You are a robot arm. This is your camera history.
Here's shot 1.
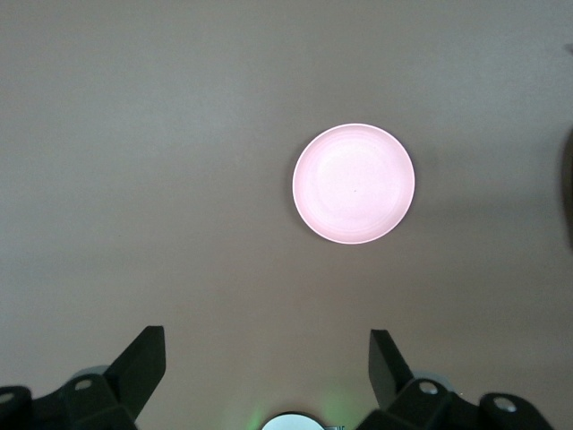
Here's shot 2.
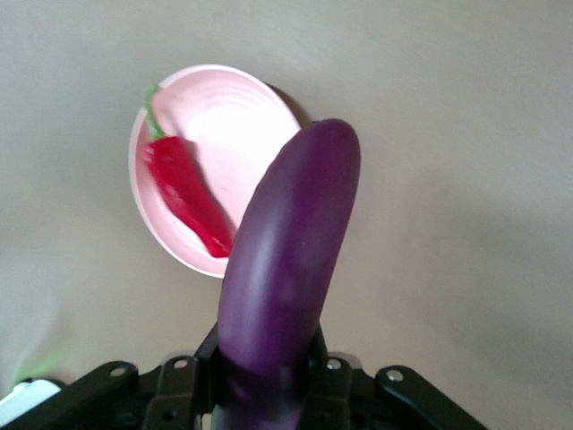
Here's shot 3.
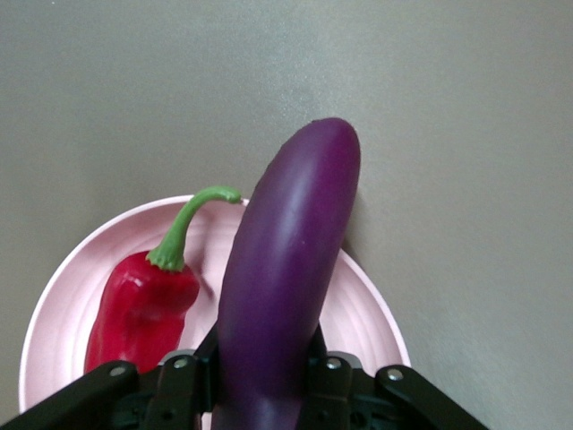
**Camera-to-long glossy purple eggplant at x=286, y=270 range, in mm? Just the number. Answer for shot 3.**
107

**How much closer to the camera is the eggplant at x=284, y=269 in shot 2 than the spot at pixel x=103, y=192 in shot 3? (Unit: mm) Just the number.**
99

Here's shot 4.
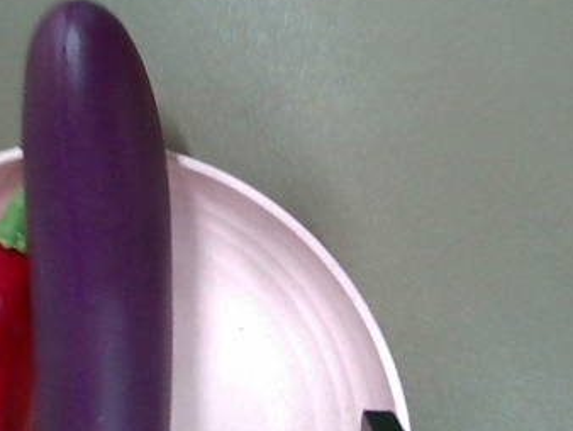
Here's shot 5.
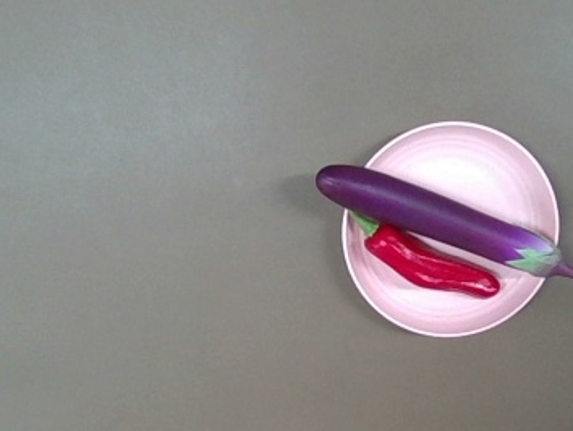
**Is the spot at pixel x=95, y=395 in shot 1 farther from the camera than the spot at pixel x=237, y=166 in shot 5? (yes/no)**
no

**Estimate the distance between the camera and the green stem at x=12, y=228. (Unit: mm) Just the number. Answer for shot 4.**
187

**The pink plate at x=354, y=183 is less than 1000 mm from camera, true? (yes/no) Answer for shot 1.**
yes

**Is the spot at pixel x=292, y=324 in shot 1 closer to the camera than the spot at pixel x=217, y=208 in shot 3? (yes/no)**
no

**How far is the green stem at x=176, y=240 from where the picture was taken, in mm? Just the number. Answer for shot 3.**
162

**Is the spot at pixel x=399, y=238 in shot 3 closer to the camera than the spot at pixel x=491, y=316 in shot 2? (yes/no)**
yes

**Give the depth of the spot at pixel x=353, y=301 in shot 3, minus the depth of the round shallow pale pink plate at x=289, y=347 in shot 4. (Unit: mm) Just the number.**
-43

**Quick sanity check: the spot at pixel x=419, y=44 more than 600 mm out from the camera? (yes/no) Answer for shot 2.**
no

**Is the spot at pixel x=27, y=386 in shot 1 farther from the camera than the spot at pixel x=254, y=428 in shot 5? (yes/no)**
yes

